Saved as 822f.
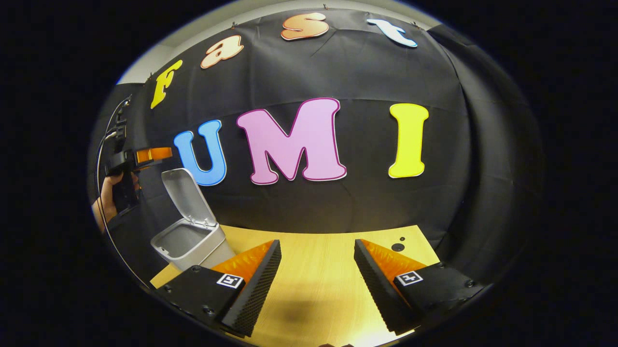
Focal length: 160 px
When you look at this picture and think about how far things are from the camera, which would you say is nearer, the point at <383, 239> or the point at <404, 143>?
It looks like the point at <404, 143> is nearer.
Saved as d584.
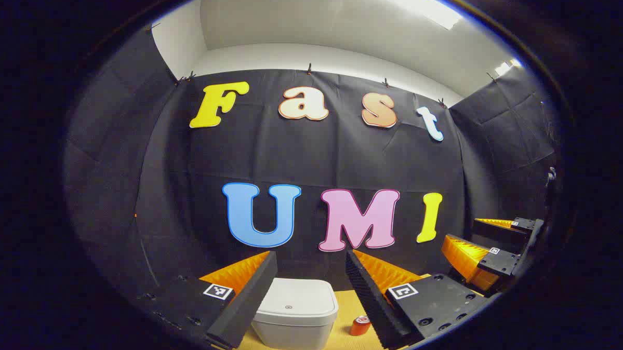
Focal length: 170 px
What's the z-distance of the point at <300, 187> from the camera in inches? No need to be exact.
It's 27 inches away.
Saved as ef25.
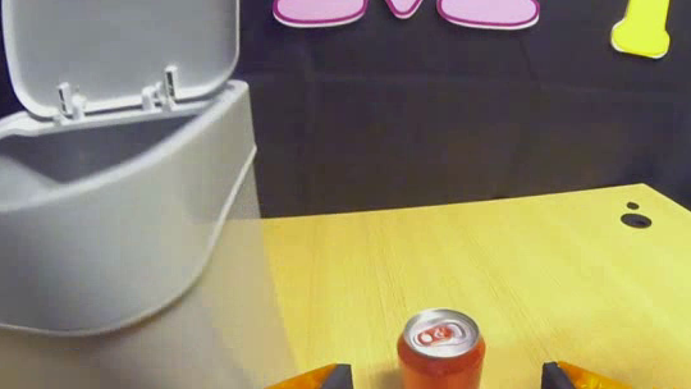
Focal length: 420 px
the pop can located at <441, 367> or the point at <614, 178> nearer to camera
The nearer one is the pop can located at <441, 367>.
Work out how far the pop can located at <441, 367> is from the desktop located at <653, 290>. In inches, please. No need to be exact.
Somewhere around 15 inches.
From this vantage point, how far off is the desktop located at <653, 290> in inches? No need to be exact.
Approximately 16 inches.
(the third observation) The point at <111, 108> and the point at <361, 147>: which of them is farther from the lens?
The point at <361, 147> is more distant.
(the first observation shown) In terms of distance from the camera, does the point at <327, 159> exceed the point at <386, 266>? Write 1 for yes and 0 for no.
1
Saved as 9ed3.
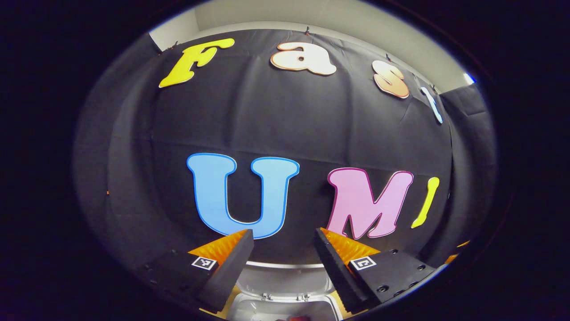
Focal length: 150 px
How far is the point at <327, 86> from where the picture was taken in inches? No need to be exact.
Roughly 14 inches from the viewpoint.
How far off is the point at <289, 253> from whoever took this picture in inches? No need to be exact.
The depth is 16 inches.
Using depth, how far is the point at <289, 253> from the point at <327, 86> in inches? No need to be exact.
Close to 25 inches.
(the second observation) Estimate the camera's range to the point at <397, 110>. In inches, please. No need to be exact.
Its depth is about 30 inches.
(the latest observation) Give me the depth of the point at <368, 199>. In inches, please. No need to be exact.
Estimated at 15 inches.
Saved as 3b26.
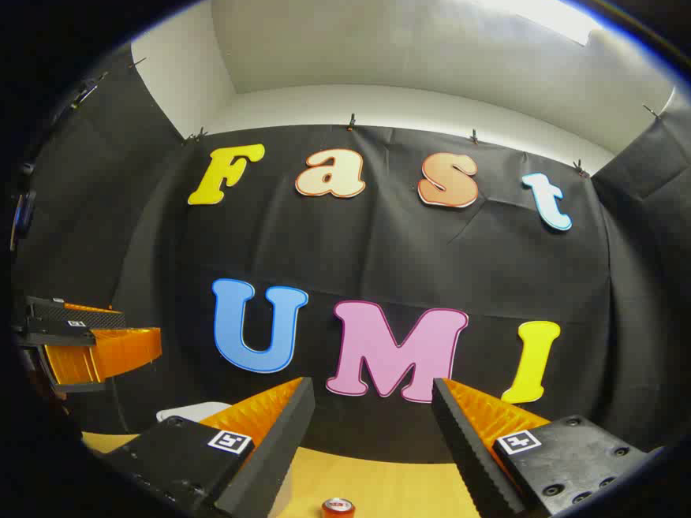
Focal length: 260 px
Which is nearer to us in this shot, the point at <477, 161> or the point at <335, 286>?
I'd say the point at <335, 286>.
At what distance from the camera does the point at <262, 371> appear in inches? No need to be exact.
26 inches or so.
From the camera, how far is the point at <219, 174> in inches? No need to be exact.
31 inches or so.
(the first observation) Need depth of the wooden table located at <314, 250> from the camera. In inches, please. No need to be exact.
24 inches.
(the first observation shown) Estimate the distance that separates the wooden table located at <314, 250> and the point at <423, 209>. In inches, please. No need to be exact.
22 inches
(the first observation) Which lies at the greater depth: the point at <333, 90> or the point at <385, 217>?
Farther: the point at <385, 217>
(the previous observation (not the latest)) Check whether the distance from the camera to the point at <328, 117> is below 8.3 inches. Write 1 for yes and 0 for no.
0
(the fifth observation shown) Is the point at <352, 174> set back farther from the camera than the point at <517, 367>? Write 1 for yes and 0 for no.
1
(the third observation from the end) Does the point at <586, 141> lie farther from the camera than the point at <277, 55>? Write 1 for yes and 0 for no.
1
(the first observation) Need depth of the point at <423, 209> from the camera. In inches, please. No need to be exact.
Around 24 inches.
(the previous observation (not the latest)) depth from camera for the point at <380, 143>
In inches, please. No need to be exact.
That's 15 inches.
